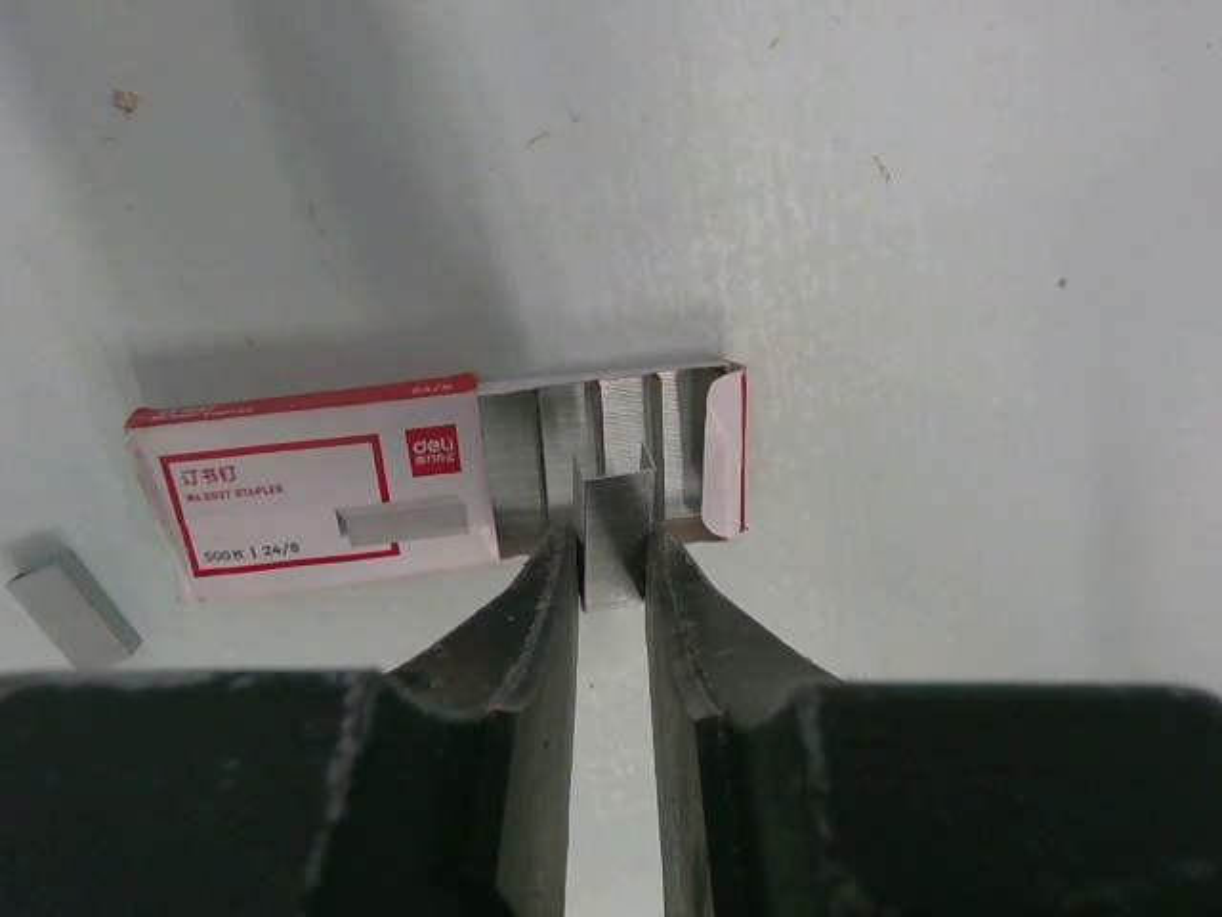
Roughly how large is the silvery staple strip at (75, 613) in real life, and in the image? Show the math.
Physical span ≈ 2.6 cm
Endpoints: (37, 568), (117, 661)
Apparent span = √((117 − 37)² + (661 − 568)²) = 123 px
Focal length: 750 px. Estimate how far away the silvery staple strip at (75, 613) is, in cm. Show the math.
Distance from the camera = focal length × physical span ÷ apparent span = 750 × 2.6 ÷ 123 = 15.9 cm
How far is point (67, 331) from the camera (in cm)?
14.3
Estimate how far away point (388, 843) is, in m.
0.036
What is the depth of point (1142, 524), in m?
0.187
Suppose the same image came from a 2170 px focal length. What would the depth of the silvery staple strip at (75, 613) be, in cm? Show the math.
Distance from the camera = focal length × physical span ÷ apparent span = 2170 × 2.6 ÷ 123 = 45.9 cm
